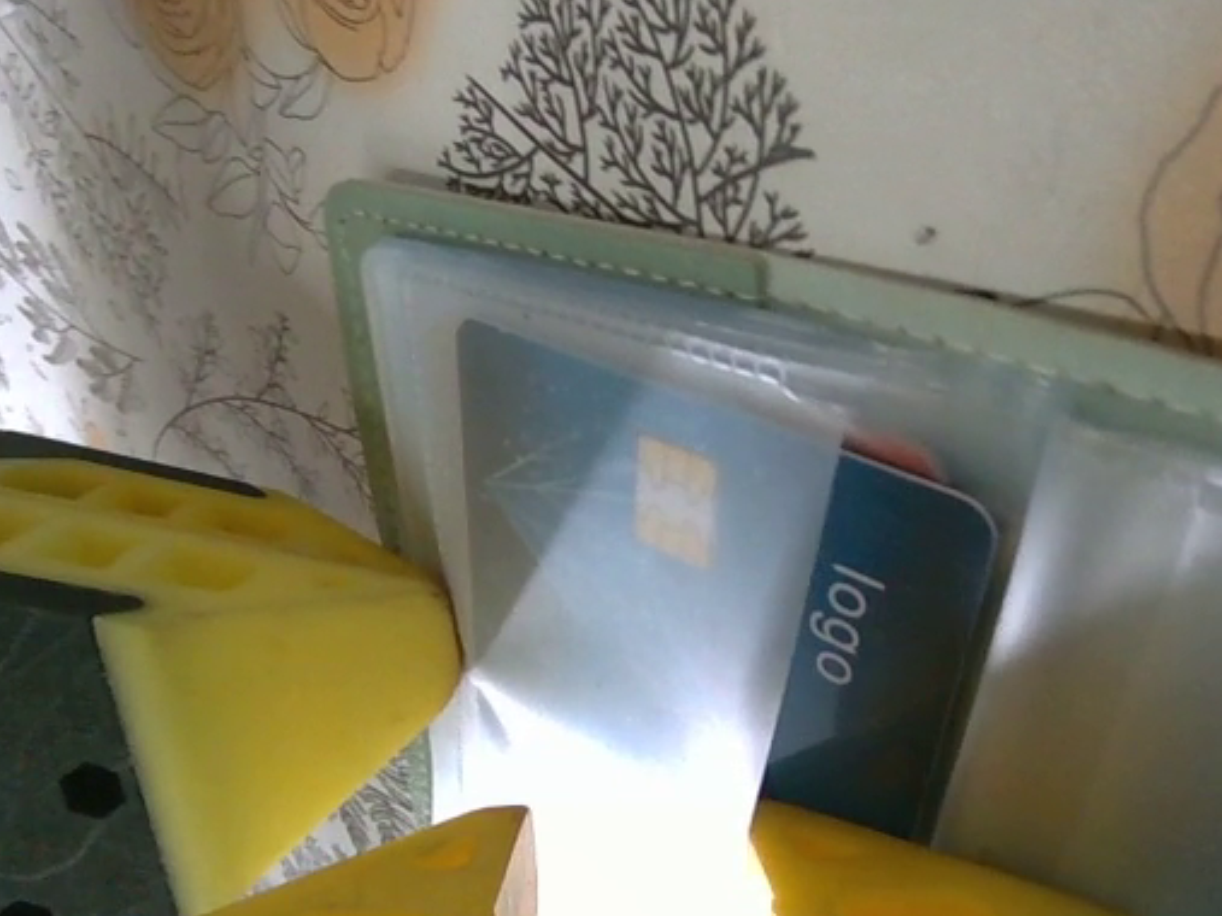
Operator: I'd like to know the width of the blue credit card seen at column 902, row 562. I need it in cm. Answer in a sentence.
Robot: The physical width of the blue credit card seen at column 902, row 562 comes out to 1.4 centimeters.
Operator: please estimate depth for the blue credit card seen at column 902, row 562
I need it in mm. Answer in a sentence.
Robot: The blue credit card seen at column 902, row 562 has a depth from the camera of 73 millimeters.
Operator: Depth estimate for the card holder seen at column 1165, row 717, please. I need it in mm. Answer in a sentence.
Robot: The camera is separated from the card holder seen at column 1165, row 717 by 64 millimeters.
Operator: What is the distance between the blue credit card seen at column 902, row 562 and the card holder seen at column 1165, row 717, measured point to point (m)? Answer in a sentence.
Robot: The direct distance between the blue credit card seen at column 902, row 562 and the card holder seen at column 1165, row 717 works out to 0.020 meters.
